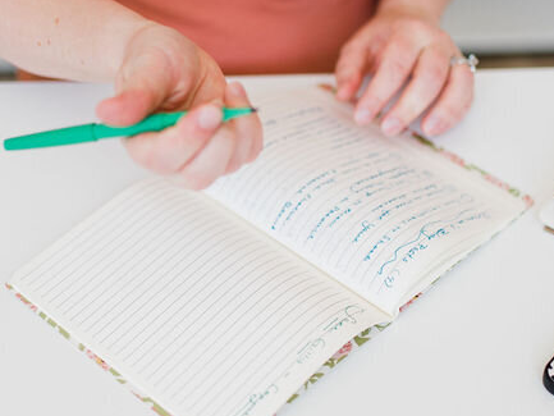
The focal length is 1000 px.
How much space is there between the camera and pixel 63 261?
0.71 metres

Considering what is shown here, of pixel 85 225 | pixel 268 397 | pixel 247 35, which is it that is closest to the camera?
pixel 268 397

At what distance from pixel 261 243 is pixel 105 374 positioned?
151 millimetres

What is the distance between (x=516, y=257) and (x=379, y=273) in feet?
0.35

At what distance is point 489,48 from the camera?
1.94 meters

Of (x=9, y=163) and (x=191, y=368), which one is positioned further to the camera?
(x=9, y=163)

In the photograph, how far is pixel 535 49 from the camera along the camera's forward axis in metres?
1.99

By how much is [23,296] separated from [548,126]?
0.44m

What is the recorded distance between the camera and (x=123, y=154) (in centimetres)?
80

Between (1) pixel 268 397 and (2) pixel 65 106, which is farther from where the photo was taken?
(2) pixel 65 106

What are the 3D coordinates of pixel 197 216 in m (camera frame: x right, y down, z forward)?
(-0.06, 0.01, 0.74)

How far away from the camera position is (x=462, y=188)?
773mm

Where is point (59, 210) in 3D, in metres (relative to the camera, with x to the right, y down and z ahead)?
(-0.16, 0.00, 0.75)

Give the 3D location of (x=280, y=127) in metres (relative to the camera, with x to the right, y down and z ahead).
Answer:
(0.00, -0.07, 0.81)

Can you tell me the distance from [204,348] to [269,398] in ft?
0.19

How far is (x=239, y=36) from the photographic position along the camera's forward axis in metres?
1.01

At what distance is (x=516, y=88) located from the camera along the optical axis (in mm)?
866

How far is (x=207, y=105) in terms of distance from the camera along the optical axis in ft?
2.02

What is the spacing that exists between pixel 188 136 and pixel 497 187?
0.91 feet

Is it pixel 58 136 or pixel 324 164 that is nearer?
pixel 58 136

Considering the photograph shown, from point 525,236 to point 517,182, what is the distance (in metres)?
0.06

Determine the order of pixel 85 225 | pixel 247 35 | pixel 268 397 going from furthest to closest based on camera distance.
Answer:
pixel 247 35 > pixel 85 225 > pixel 268 397

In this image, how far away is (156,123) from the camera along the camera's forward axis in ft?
2.09
